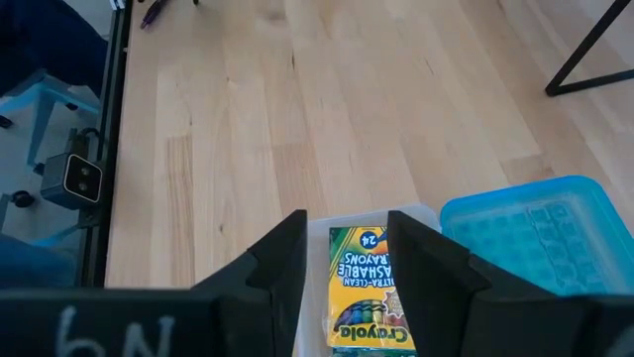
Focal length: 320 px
The yellow-green crayon box @ 367,317: left or right of the hand?
[A] left [B] right
Answer: [B] right
Along the approach direction, how far is the yellow-green crayon box @ 367,317 past the fingertips?
[A] 0.017 metres [B] 0.056 metres [C] 0.101 metres [D] 0.031 metres
Answer: [C] 0.101 metres
